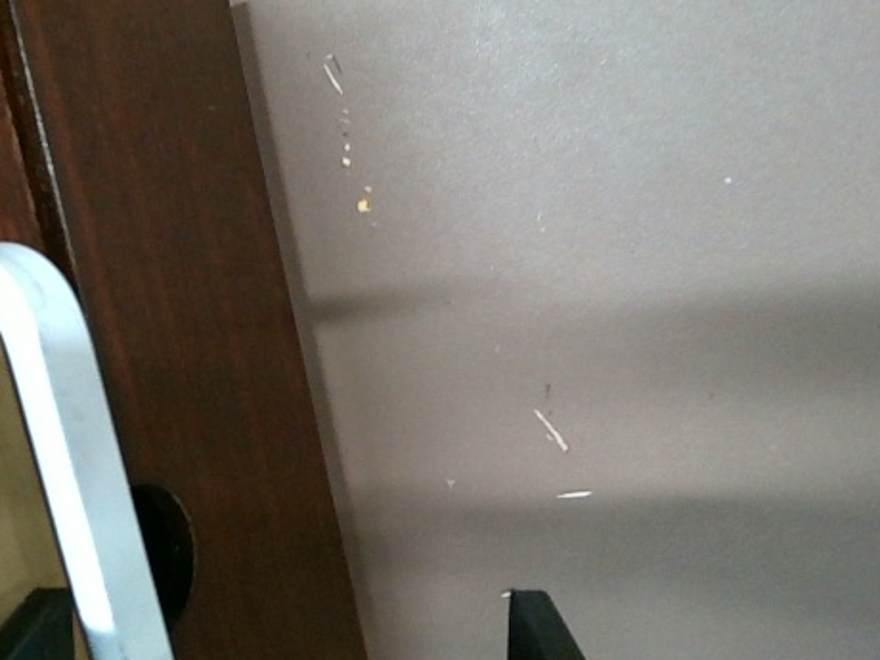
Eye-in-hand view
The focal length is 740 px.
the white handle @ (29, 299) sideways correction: Left by 0.04 metres
